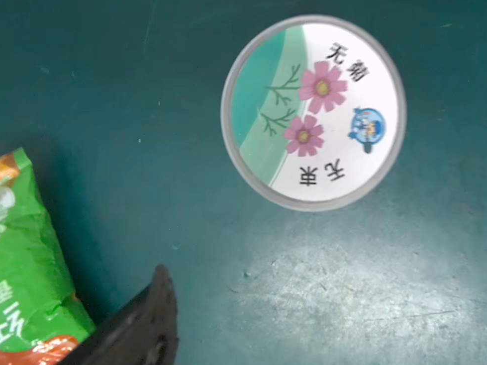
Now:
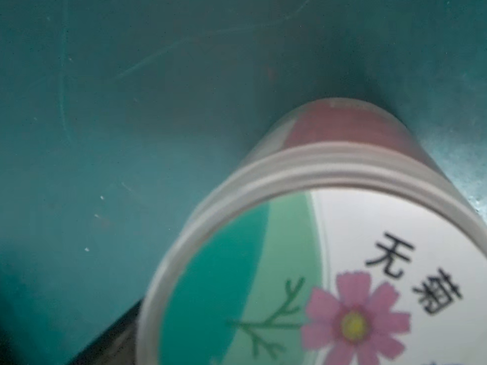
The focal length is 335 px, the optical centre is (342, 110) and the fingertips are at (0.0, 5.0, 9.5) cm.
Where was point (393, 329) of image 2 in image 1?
[339, 89]
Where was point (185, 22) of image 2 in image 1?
out of view
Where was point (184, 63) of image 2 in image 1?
[228, 22]
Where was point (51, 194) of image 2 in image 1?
[123, 98]
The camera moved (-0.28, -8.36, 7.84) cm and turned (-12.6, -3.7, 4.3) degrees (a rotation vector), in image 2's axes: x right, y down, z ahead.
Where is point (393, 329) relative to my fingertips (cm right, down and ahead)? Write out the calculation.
In image 1: (339, 89)
Lens distortion: small
Corrected for the turn = (339, 89) rotated by (12.6, 3.7, -4.3) degrees = (357, 12)
Disparity in y = 12 - 329 = -317 px
Pixels from centre = 12 - 110 = -98 px
Depth = (focal length * move down - pixels from centre * move ahead) / disparity = (335 * (-8.36) - (-98) * 7.84) / (-317) = (-2800.6 - (-768.32)) / (-317) = -2032.28 / (-317) = 6.4 cm
Right of the camera: about 1.0 cm
Down from the camera: about 3.9 cm
From the fingertips = (right, down, depth) - fingertips = (1.0, 3.9, 6.4) - (0.0, 5.0, 9.5) = (1.0, -1.1, -3.1) cm
Would closing now pinch that exact spot? no
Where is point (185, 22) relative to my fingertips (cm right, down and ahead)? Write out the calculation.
In image 1: out of view, so can't triangulate
Estimated depth: about 14.1 cm
Right of the camera: about -6.6 cm
Down from the camera: about -3.5 cm
From the fingertips = (right, down, depth) - fingertips = (-6.6, -3.5, 14.1) - (0.0, 5.0, 9.5) = (-6.6, -8.5, 4.6) cm
Would closing now pinch that exact spot? no
